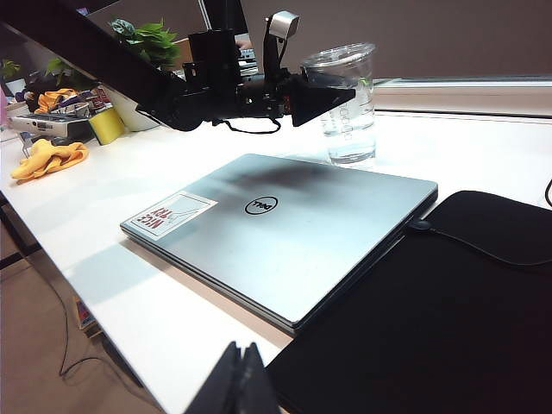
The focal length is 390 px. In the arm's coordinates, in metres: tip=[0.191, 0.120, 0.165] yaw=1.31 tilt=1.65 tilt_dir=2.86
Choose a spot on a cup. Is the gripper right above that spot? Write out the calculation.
Cup: at (343, 68)
Going straight down, the gripper lands: below the picture
Error right in the picture: about 0.078 m
Error up in the picture: about 0.418 m
Picture right, in the arm's axes = (cos(yaw), sin(yaw)) = (cos(1.31), sin(1.31)) = (0.258, 0.966)
Picture up, in the arm's axes = (-sin(yaw), cos(yaw)) = (-0.966, 0.258)
Move = error right * picture right + error up * picture up = 0.078 * (0.258, 0.966) + 0.418 * (-0.966, 0.258) = (-0.384, 0.183) m
New position = tip + move = (0.191, 0.120) + (-0.384, 0.183) = (-0.193, 0.303) m
Distance to move = sqrt((-0.384)^2 + 0.183^2) = 0.425 m
Lined up (within 0.02 m)? 0.425 >= 0.02, so no
